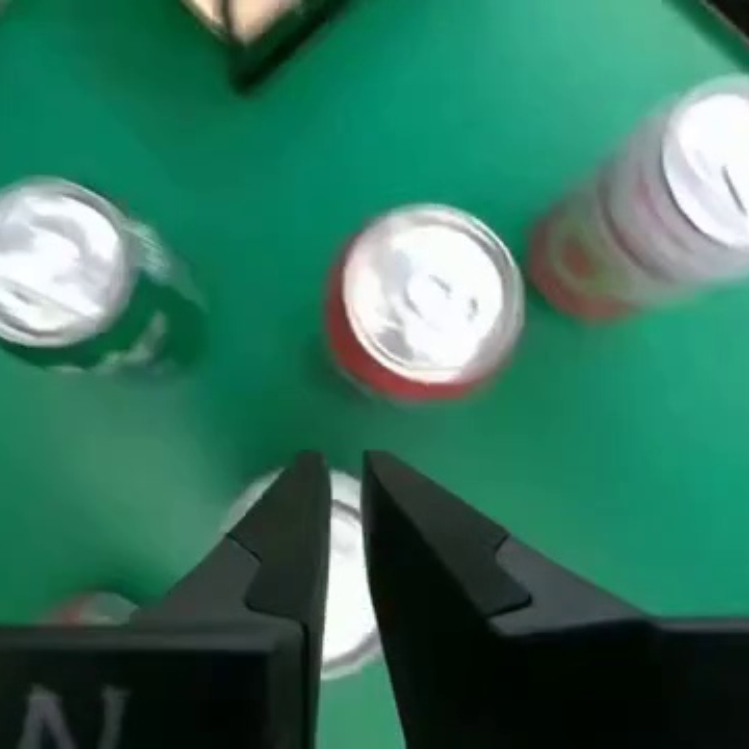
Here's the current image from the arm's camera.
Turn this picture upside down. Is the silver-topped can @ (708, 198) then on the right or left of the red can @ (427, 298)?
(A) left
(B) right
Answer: A
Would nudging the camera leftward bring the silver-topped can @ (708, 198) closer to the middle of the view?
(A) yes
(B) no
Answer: B
